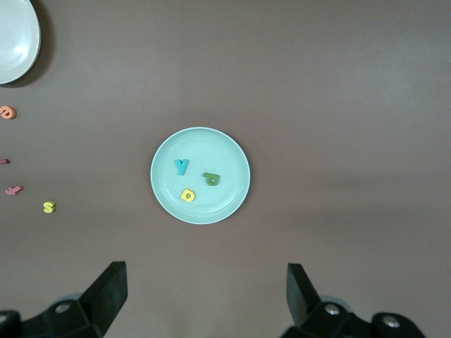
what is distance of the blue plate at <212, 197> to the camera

approximately 0.572 m

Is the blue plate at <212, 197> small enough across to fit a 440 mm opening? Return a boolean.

true

